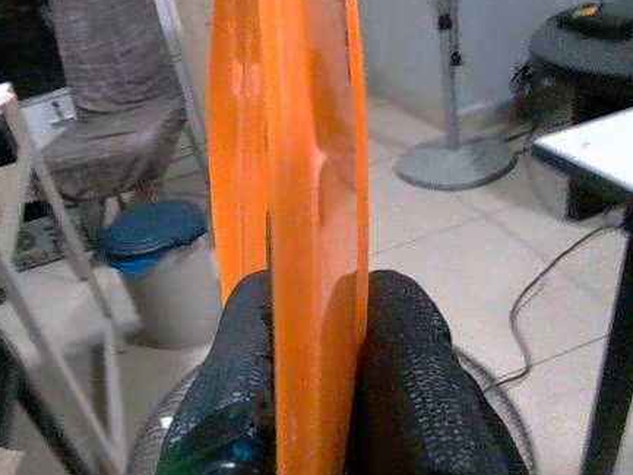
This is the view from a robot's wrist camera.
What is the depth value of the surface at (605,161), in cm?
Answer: 43.7 centimetres from the camera.
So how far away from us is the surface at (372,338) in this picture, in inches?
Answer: Roughly 2.8 inches.
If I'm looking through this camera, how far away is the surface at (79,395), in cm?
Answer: The depth is 88.4 centimetres.
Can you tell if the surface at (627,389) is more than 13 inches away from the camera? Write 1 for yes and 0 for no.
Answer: 1
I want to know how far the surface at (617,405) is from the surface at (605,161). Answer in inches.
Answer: Straight line: 9.9 inches.
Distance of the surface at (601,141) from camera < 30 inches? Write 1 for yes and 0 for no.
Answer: 1
